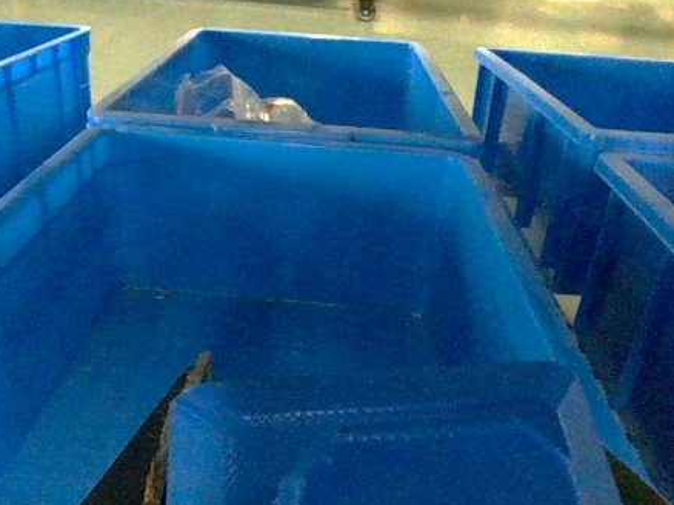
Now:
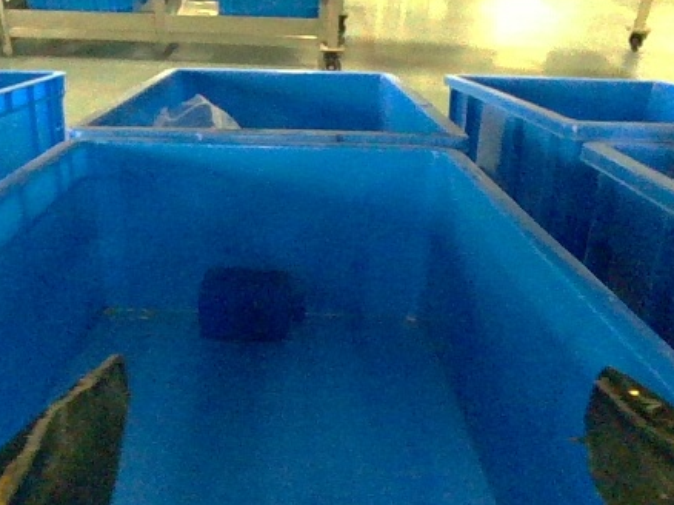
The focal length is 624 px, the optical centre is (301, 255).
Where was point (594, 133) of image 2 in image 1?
[612, 142]
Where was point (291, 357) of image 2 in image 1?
[294, 349]
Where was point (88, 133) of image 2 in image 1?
[110, 118]
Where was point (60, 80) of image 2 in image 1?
[86, 36]
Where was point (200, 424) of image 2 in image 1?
hidden
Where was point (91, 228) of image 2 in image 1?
[109, 214]
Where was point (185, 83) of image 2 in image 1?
[211, 45]
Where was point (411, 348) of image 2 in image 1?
[411, 347]
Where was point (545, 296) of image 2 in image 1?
[528, 345]
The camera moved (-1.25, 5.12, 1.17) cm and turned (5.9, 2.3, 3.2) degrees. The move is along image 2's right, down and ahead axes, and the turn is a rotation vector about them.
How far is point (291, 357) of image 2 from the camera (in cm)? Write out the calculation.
Same point in image 1: (294, 349)
Lens distortion: small
With the camera's turn undone = (294, 349) rotated by (-5.9, -2.3, -3.2) degrees = (276, 417)
Disparity in y = 417 - 357 = 60 px
Pixels from centre = 417 - 255 = 162 px
Depth = (focal length * move down - pixels from centre * move ahead) / disparity = (624 * 5.12 - 162 * 1.17) / 60 = (3194.88 - 189.54) / 60 = 3005.34 / 60 = 50.1 cm
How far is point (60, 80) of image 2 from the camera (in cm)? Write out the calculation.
Same point in image 1: (86, 36)
Lens distortion: small
With the camera's turn undone = (86, 36) rotated by (-5.9, -2.3, -3.2) degrees = (54, 116)
Disparity in y = 116 - 80 = 36 px
Pixels from centre = 116 - 255 = -139 px
Depth = (focal length * move down - pixels from centre * move ahead) / disparity = (624 * 5.12 - (-139) * 1.17) / 36 = (3194.88 - (-162.63)) / 36 = 3357.51 / 36 = 93.3 cm
